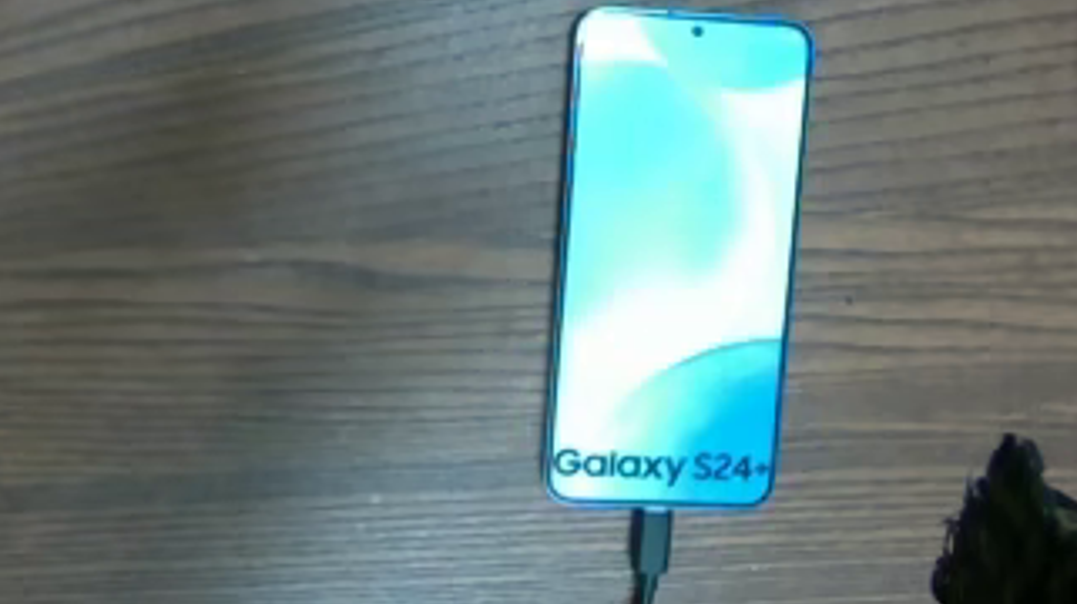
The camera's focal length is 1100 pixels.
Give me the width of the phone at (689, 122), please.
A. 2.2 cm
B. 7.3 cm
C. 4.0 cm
B. 7.3 cm
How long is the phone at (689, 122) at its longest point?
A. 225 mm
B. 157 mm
B. 157 mm
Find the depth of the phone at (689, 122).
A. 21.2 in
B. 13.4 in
B. 13.4 in
